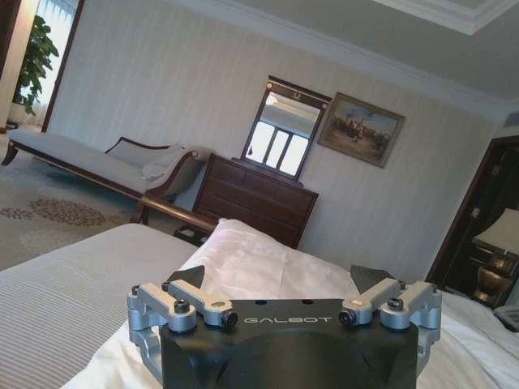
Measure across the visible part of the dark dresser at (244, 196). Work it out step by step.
Actual span ≈ 114.0 cm
Opposite edges: (202, 181), (307, 219)
Span in pixels = √((307 - 202)² + (219 - 181)²) = 112 px
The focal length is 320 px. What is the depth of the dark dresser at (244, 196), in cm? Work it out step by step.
Depth = focal length × actual span / span in pixels = 320 × 114.0 / 112 = 325.7 cm
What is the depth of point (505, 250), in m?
2.214
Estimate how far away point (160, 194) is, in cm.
306.1
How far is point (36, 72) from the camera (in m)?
4.616
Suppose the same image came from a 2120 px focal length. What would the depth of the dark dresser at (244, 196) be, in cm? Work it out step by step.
Depth = focal length × actual span / span in pixels = 2120 × 114.0 / 112 = 2157.9 cm
